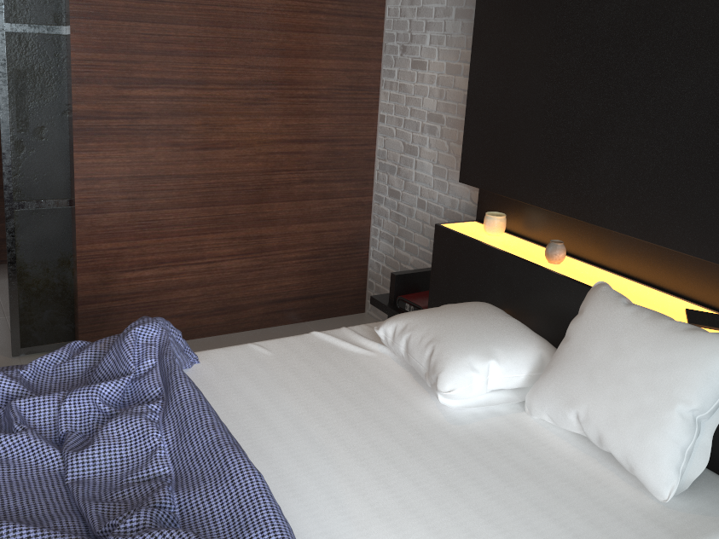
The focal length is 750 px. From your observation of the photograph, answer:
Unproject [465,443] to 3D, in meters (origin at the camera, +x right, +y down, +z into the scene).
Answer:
(0.29, 0.47, 2.09)

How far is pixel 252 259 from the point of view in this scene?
148 inches

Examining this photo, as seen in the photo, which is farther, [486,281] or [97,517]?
[486,281]

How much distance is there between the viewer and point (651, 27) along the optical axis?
2.21 m

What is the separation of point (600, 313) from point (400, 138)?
1.82m

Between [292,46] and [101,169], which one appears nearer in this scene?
[101,169]

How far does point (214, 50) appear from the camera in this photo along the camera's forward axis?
3341 mm

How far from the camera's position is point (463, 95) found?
327cm

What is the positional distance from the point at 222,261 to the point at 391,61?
1302mm

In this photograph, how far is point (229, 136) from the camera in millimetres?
3501

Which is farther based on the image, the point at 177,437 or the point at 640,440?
the point at 640,440

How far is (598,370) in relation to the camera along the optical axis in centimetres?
205

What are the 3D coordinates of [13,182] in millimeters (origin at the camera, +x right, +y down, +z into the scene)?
(-1466, -367, 3177)

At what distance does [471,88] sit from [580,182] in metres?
0.67

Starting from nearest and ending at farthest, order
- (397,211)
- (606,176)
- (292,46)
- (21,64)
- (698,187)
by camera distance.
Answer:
(698,187) < (606,176) < (21,64) < (292,46) < (397,211)

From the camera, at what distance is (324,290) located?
4.03 meters

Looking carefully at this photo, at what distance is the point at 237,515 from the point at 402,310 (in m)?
1.93

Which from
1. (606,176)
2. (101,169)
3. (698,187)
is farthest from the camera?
(101,169)

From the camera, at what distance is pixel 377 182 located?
396 cm

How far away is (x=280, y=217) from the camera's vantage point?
377 centimetres

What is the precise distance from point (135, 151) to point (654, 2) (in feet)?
7.19

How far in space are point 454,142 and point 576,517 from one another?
194 cm

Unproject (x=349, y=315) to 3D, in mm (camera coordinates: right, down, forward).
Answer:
(-56, 252, 4148)
